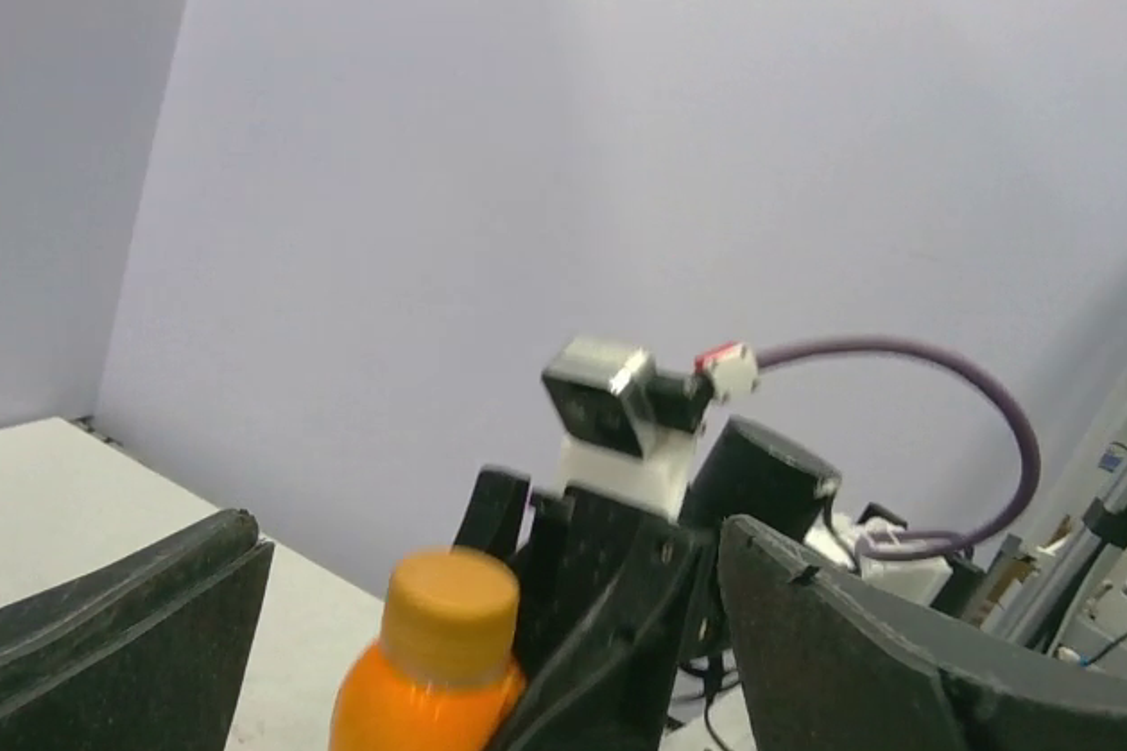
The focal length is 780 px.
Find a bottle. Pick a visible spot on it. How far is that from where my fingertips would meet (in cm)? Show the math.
Where the fingertips would meet: pixel (486, 528), depth ≈ 14.9 cm
Bottle: pixel (430, 689), depth ≈ 22.4 cm
Ahead = object depth - fingertip depth = 22.4 - 14.9 = 7.5 cm
Right of the fingertips ≈ -1.9 cm
Down from the fingertips ≈ 5.5 cm
Distance = sqrt(ahead^2 + right^2 + down^2) = sqrt(7.5^2 + (-1.9)^2 + 5.5^2) = 9.5 cm
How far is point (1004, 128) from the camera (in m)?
0.656
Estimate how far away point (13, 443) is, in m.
0.831
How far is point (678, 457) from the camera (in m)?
0.298
